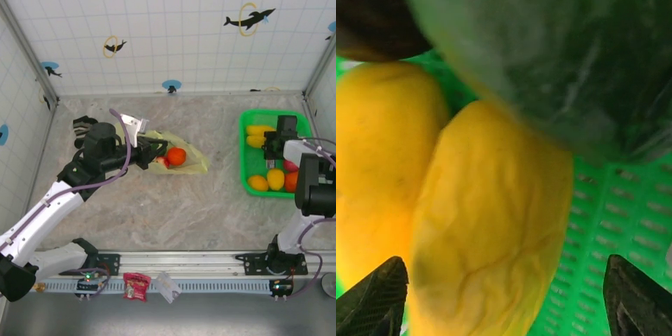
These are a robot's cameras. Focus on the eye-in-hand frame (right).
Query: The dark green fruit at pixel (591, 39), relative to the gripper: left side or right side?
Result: Right, judging by the image.
